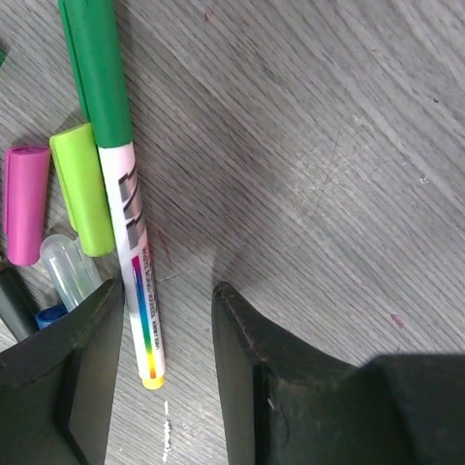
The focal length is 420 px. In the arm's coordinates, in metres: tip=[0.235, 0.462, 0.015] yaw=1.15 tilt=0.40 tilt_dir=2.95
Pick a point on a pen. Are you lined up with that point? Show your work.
Pen: pixel (110, 125)
Spot straight below the gripper: (165, 286)
Error right in the image ≈ -0.013 m
Error up in the image ≈ 0.060 m
Image right, in the arm's axes = (cos(yaw), sin(yaw)) = (cos(1.15), sin(1.15)) = (0.408, 0.913)
Image up, in the arm's axes = (-sin(yaw), cos(yaw)) = (-0.913, 0.408)
Move = error right × image right + error up × image up = -0.013 × (0.408, 0.913) + 0.060 × (-0.913, 0.408) = (-0.060, 0.013) m
Goal = tip + move = (0.235, 0.462) + (-0.060, 0.013) = (0.175, 0.475) m
Distance to move = √((-0.060)² + 0.013²) = 0.061 m
Lined up (within 0.02 m)? 0.061 ≥ 0.02, so no
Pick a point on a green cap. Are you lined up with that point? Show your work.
Green cap: pixel (79, 178)
Spot straight below the gripper: (165, 286)
Error right in the image ≈ -0.023 m
Error up in the image ≈ 0.044 m
Image right, in the arm's axes = (cos(yaw), sin(yaw)) = (cos(1.15), sin(1.15)) = (0.408, 0.913)
Image up, in the arm's axes = (-sin(yaw), cos(yaw)) = (-0.913, 0.408)
Move = error right × image right + error up × image up = -0.023 × (0.408, 0.913) + 0.044 × (-0.913, 0.408) = (-0.050, -0.003) m
Goal = tip + move = (0.235, 0.462) + (-0.050, -0.003) = (0.185, 0.459) m
Distance to move = √((-0.050)² + (-0.003)²) = 0.050 m
Lined up (within 0.02 m)? 0.050 ≥ 0.02, so no
